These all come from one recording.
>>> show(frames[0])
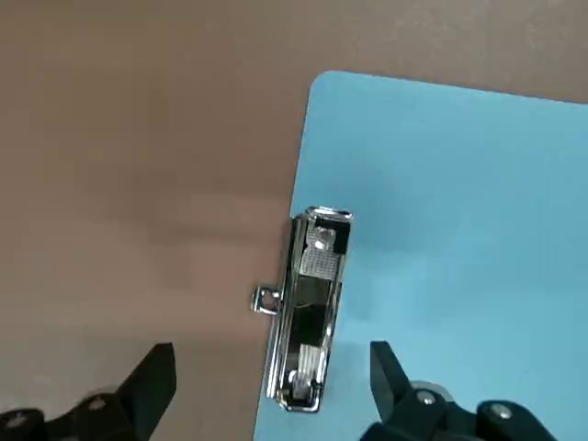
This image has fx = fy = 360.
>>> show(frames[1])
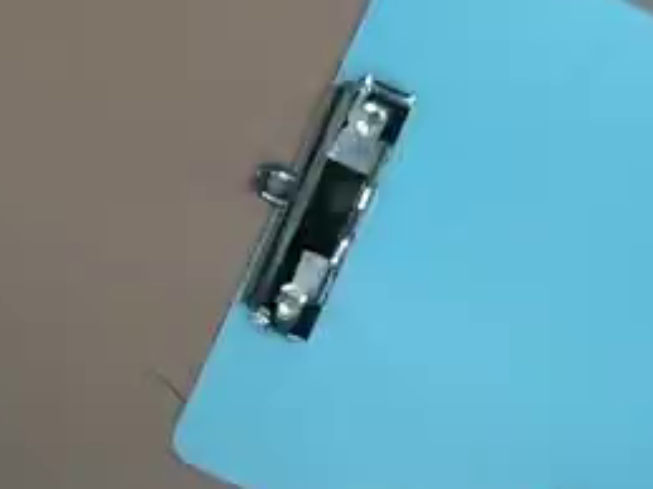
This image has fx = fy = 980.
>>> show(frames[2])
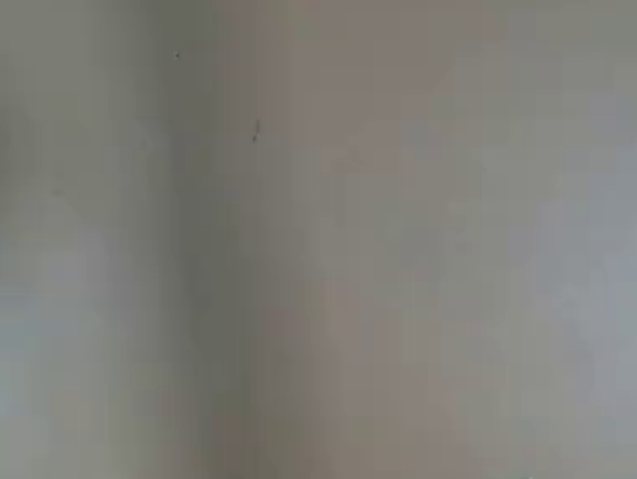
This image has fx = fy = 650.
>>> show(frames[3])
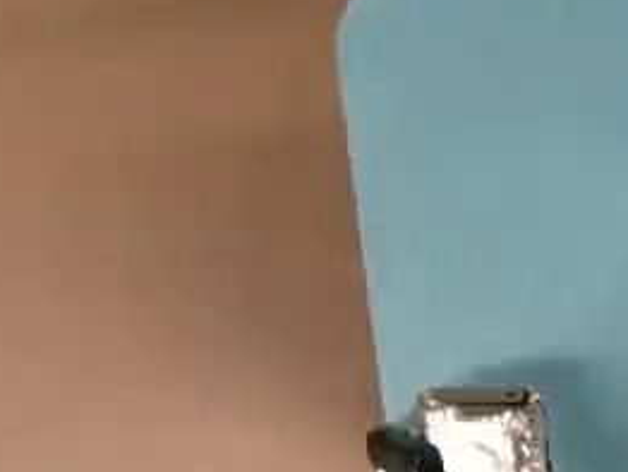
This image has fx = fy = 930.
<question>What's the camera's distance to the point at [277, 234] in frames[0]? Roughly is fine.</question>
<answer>17 centimetres or so.</answer>
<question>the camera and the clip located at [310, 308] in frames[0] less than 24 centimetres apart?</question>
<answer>yes</answer>
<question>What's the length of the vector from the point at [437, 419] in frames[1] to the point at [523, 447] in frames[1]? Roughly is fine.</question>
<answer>It comes to 3 centimetres.</answer>
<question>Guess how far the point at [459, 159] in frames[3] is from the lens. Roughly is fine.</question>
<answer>Roughly 16 centimetres from the viewpoint.</answer>
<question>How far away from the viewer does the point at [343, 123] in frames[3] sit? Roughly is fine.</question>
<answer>The point at [343, 123] in frames[3] sits about 18 centimetres away.</answer>
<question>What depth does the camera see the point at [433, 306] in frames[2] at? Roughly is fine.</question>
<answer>Looks like 64 centimetres.</answer>
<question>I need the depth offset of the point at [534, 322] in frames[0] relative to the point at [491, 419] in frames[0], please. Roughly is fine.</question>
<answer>7 centimetres more distance.</answer>
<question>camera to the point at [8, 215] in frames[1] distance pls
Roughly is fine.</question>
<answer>Roughly 36 centimetres.</answer>
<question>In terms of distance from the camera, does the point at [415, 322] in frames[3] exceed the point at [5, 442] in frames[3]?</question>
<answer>no</answer>
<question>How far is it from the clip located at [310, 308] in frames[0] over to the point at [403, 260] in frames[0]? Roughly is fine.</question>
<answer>~5 centimetres</answer>
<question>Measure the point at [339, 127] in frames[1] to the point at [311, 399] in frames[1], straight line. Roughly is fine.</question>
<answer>About 10 centimetres apart.</answer>
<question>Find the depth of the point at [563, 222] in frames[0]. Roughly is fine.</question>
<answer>It's 15 centimetres away.</answer>
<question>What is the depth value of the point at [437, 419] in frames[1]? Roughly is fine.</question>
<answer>36 centimetres, roughly.</answer>
